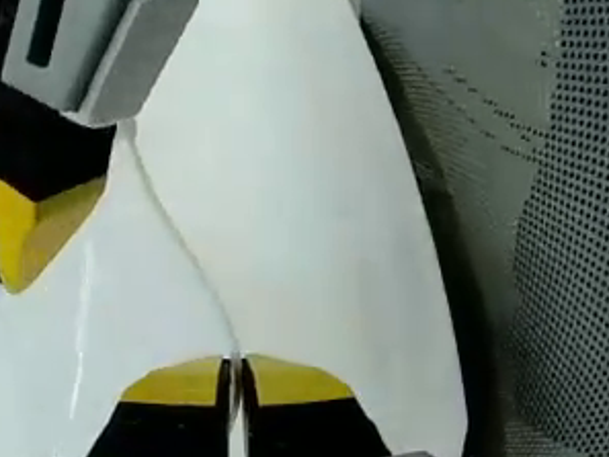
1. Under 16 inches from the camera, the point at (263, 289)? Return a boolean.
true
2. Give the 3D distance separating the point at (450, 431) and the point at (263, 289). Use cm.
roughly 12.4 centimeters
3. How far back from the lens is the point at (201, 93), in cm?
Roughly 30.7 centimeters.
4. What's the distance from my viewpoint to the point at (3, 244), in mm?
That's 91 millimeters.
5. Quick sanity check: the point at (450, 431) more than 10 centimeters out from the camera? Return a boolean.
true
